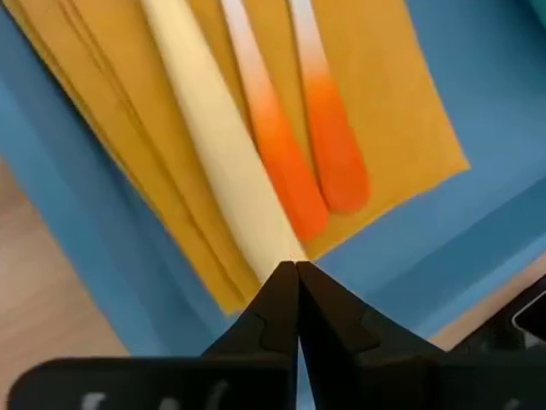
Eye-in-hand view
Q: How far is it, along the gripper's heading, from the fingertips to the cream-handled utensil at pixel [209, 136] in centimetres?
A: 2.1 cm
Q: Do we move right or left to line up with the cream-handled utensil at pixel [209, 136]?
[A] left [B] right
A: A
